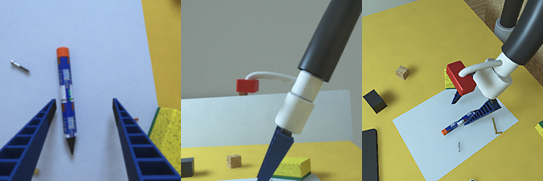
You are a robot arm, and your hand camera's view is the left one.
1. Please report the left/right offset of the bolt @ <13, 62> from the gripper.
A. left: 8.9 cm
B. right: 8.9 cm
A. left: 8.9 cm
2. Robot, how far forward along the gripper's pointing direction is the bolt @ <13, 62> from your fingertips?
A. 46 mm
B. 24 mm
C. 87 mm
B. 24 mm
